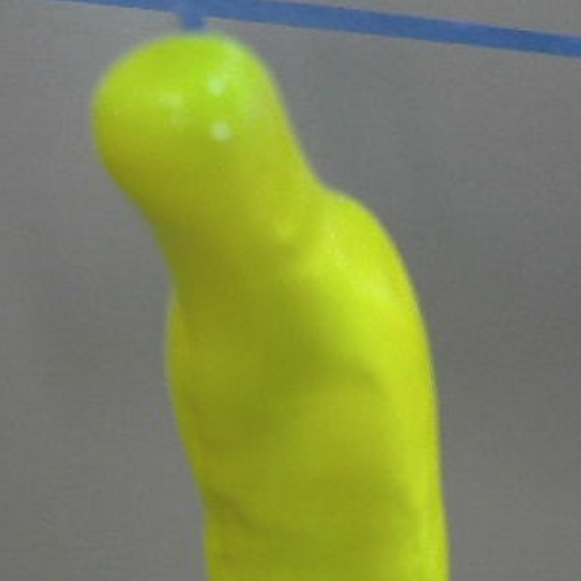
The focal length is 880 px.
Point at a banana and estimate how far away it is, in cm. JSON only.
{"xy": [301, 389], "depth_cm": 10.4}
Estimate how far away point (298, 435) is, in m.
0.106
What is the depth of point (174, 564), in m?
0.322
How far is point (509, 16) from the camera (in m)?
0.373
